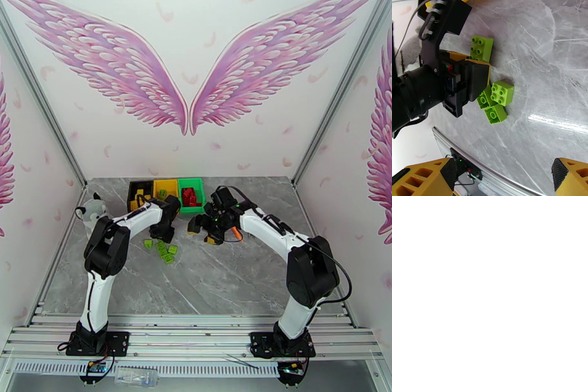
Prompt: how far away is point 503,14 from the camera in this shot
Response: 0.189 metres

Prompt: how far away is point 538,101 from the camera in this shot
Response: 0.197 metres

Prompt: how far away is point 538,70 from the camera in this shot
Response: 0.182 metres

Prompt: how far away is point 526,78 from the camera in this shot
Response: 0.200 metres

